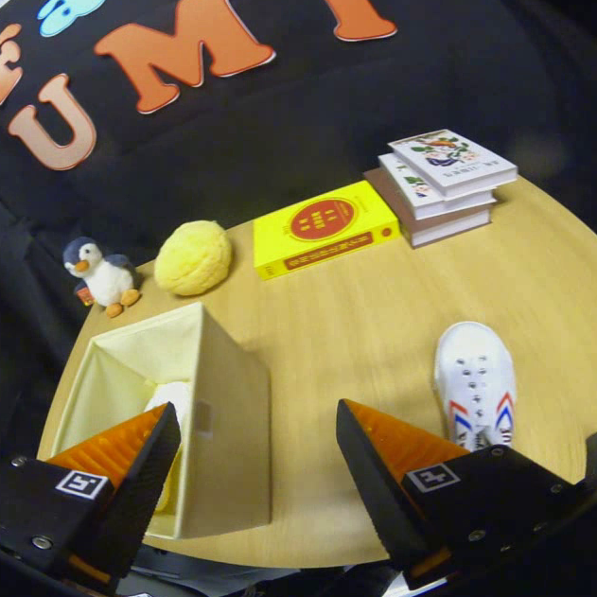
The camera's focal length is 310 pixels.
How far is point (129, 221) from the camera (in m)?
0.893
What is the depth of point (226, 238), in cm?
60.7
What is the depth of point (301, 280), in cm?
51.9
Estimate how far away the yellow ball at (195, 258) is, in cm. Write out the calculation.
Real size ≈ 14.4 cm
Opposite edges: (156, 258), (231, 258)
Apparent size = 231 − 156 = 75 px
Distance = focal length × real size ÷ apparent size = 310 × 14.4 ÷ 75 = 59.5 cm
